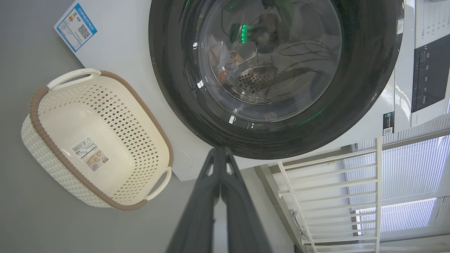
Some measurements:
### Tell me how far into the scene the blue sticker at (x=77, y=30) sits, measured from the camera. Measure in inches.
15 inches

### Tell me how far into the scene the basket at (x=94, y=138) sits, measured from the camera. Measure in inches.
17 inches

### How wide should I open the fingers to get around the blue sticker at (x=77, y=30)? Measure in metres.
0.07 metres

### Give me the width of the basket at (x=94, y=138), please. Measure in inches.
11 inches

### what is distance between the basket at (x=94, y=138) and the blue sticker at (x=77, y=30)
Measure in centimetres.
26 centimetres

